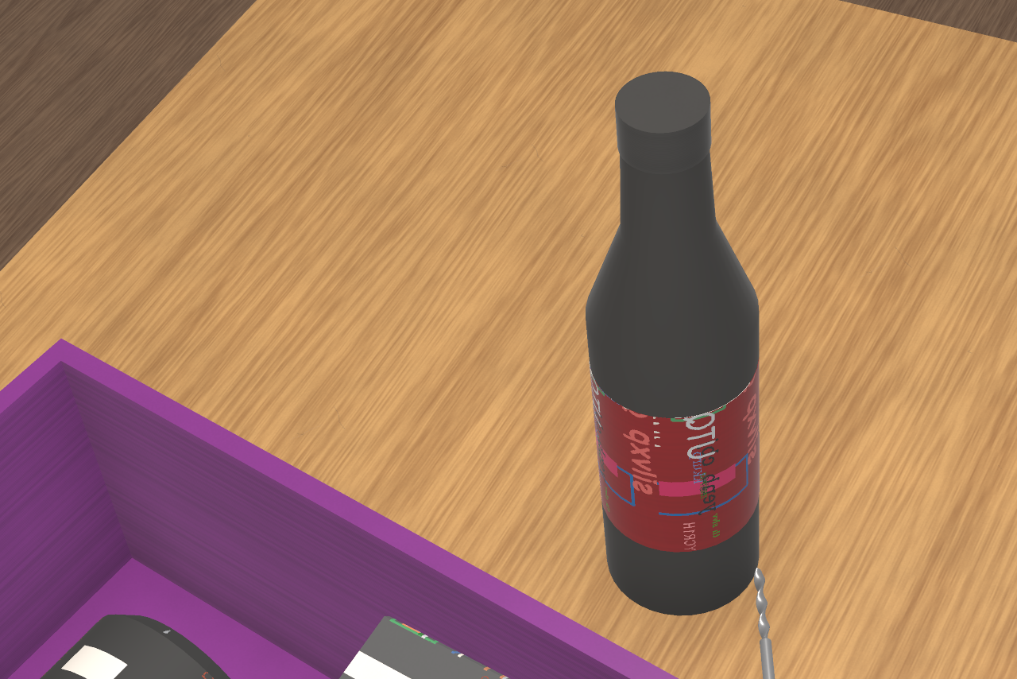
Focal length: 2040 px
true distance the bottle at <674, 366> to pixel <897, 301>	236 mm
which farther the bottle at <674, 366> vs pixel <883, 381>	pixel <883, 381>
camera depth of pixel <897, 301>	891 mm
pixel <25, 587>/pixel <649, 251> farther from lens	pixel <25, 587>
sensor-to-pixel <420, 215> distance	957 mm
